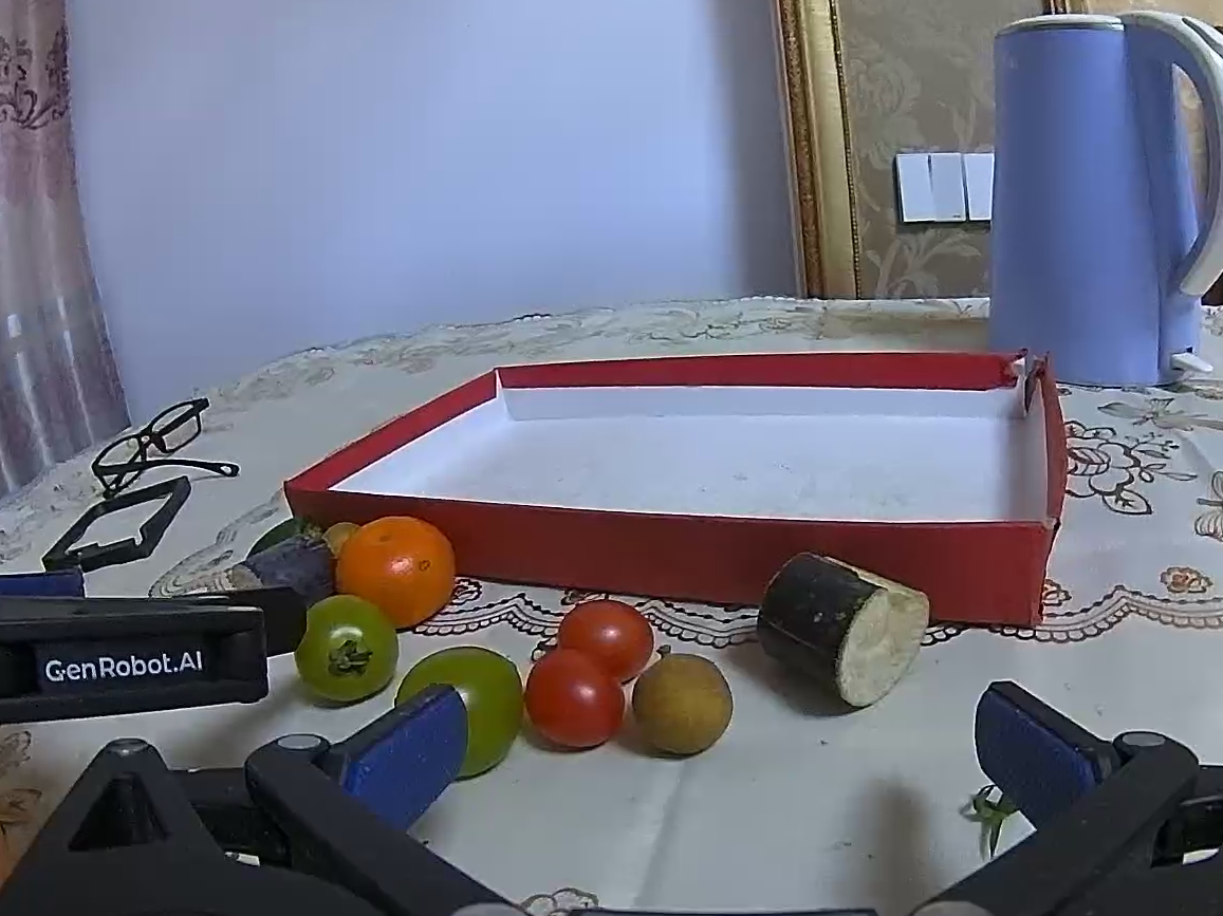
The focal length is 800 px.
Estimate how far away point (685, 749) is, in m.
0.193
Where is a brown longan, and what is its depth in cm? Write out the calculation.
Position in the image: (682, 705)
Edge pixels: (646, 741), (718, 669)
Size in the image = sqrt((718 - 646)^2 + (741 - 669)^2) = 102 px
True size: about 2.6 cm
Distance from the camera = focal length * true size / size in the image = 800 * 2.6 / 102 = 20.4 cm
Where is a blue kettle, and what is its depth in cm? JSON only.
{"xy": [1103, 201], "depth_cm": 40.3}
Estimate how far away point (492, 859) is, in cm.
16.7
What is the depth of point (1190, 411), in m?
0.388
